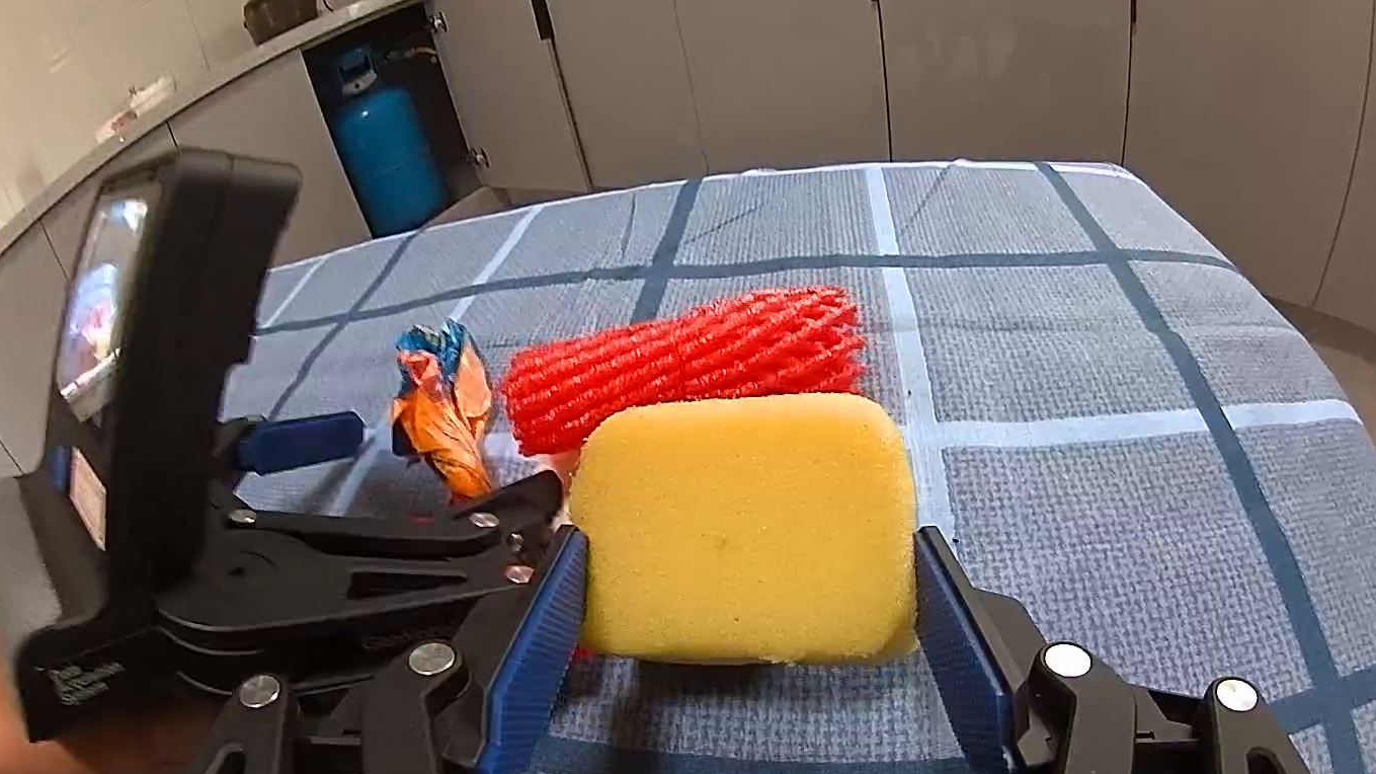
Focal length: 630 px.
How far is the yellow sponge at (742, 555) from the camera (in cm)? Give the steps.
True span ~ 5.1 cm
Opposite edges: (742, 399), (742, 661)
Span in the image = 661 - 399 = 262 px
Distance = focal length * true span / span in the image = 630 * 5.1 / 262 = 12.3 cm
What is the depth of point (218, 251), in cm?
8.2
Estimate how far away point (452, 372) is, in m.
0.212
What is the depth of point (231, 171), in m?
0.080
